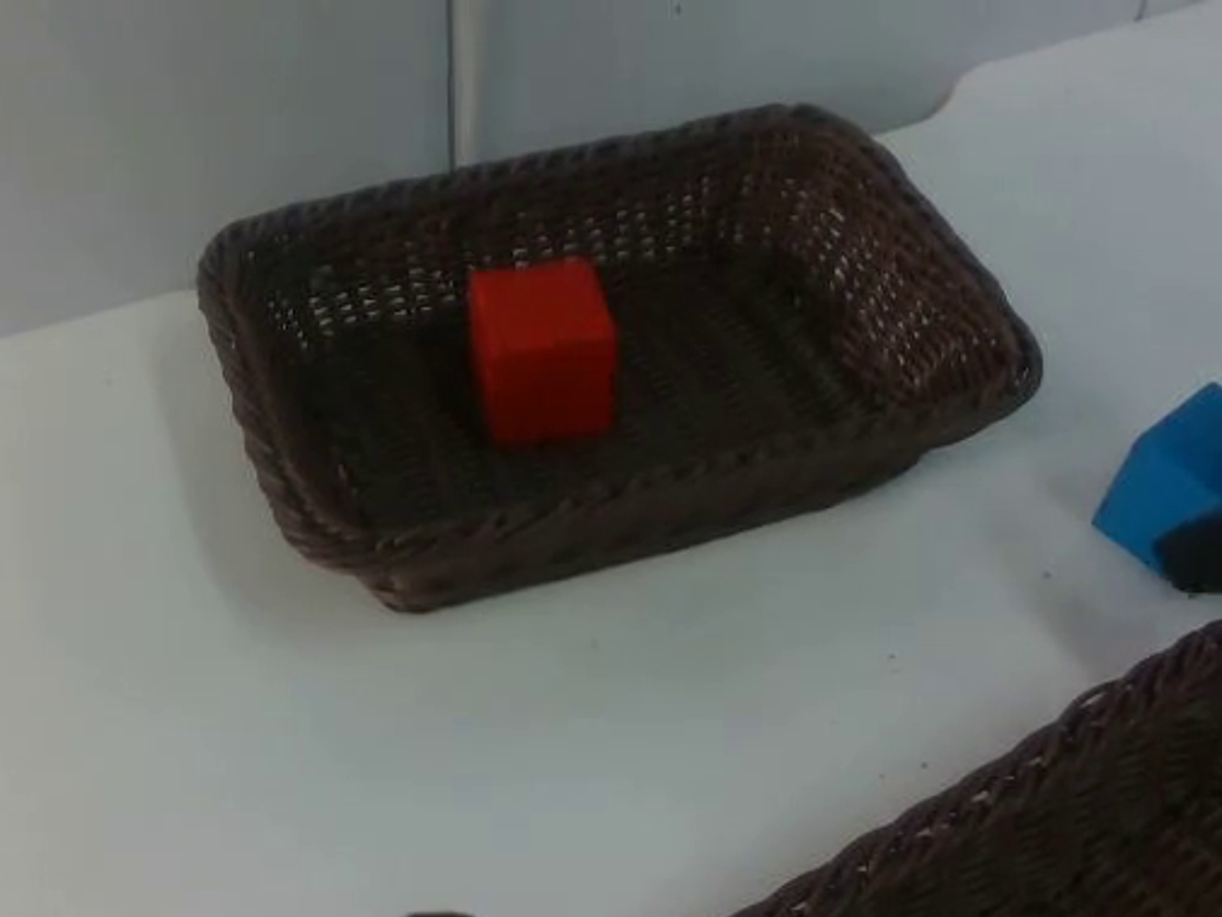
the red cube at x=543, y=349 width across:
2.2 inches
depth reading for the blue cube at x=1157, y=475:
22.0 inches
